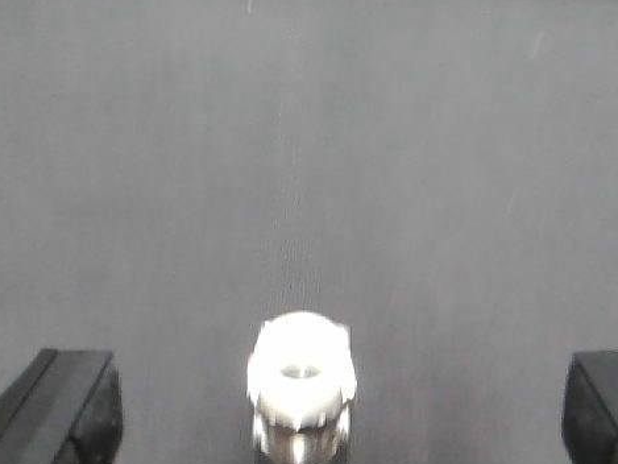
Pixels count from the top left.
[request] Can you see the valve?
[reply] yes
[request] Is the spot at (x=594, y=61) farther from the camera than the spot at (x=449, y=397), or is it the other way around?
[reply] spot at (x=594, y=61)
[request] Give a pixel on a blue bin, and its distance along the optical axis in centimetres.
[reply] not in the image
